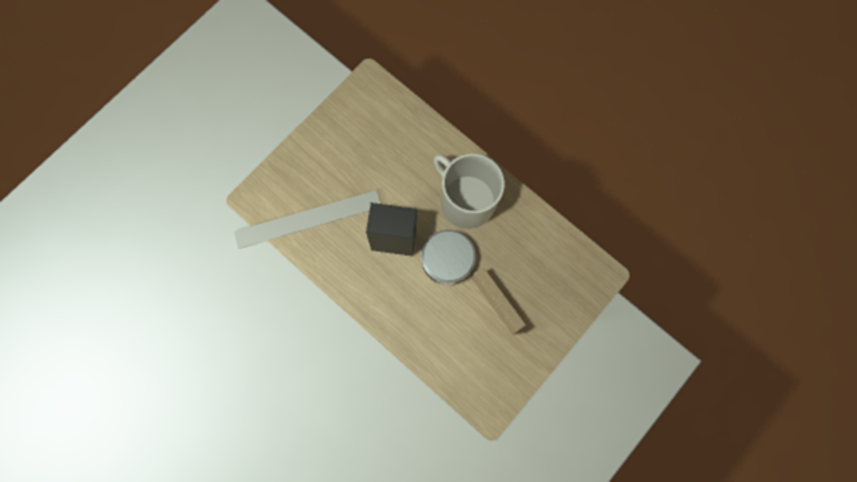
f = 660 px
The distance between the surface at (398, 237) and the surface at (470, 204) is 17.9 centimeters.
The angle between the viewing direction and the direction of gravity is 13 degrees.
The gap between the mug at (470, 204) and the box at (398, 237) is 4.9 centimeters.
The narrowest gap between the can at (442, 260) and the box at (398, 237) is 1.4 centimeters.
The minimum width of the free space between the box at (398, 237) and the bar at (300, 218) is 2.4 centimeters.
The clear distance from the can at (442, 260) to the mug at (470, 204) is 1.4 centimeters.
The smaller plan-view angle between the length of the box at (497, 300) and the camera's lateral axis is 55 degrees.
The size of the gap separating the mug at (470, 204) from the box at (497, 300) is 7.3 centimeters.
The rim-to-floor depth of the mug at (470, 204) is 9.2 centimeters.
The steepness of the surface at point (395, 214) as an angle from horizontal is 0 degrees.
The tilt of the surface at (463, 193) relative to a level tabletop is 0 degrees.
